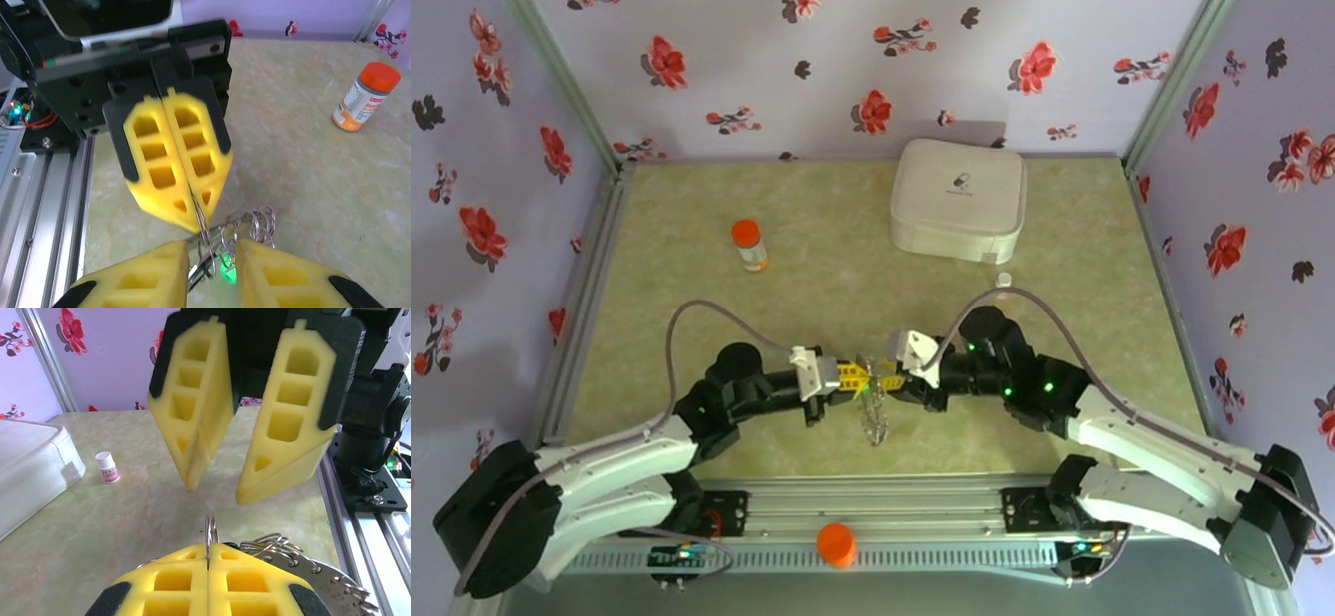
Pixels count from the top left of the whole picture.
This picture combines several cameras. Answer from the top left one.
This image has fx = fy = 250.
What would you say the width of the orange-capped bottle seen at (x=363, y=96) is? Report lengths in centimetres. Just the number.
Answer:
5.2
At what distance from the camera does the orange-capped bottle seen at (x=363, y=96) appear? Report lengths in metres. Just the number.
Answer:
0.385
